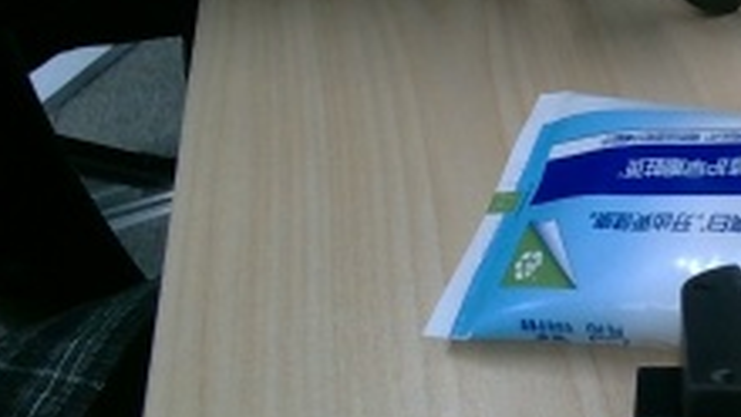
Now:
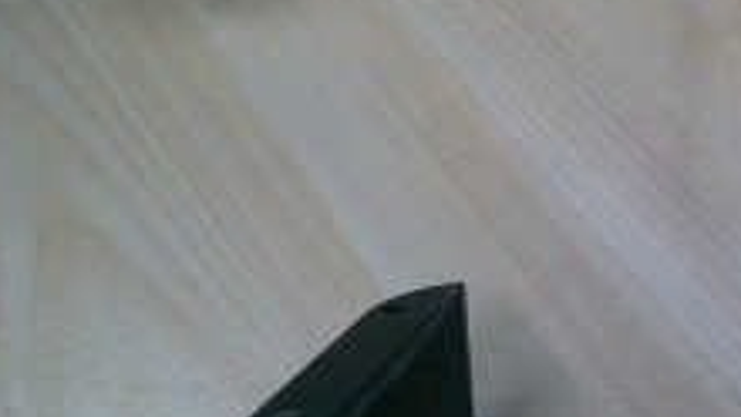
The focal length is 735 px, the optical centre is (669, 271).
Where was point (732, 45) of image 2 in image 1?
out of view
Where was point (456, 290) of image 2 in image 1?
on the gripper
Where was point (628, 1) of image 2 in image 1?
out of view
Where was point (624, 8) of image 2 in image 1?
out of view
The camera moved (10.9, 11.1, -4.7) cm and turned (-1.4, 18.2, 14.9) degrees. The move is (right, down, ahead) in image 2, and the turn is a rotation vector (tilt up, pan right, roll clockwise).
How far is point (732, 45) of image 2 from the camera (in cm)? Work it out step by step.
In image 1: out of view, so can't triangulate
Estimated depth ≈ 14.3 cm
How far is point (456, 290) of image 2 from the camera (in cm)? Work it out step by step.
In image 1: it moves with the camera, so can't triangulate
Estimated depth ≈ 8.3 cm
